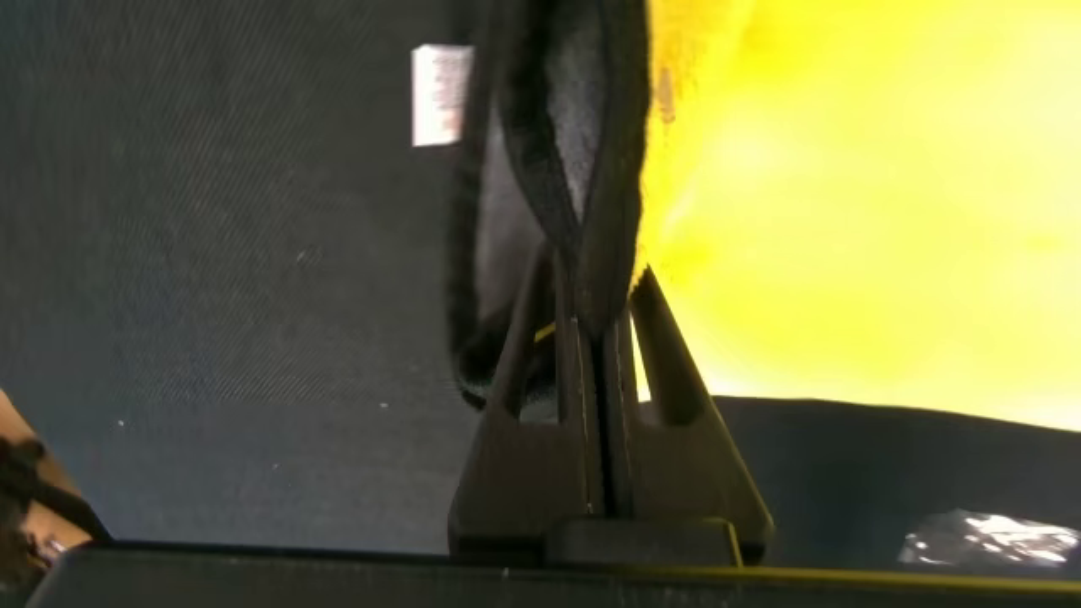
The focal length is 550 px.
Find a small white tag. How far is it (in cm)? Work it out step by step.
Pixel: (443, 93)
Edges: (441, 44), (441, 144)
Span in pixels = 144 - 44 = 100 px
Physical span ≈ 2.8 cm
Distance = focal length × physical span / span in pixels = 550 × 2.8 / 100 = 15.4 cm
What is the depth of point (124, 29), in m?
0.164
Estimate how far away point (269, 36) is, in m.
0.160
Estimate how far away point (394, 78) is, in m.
0.161
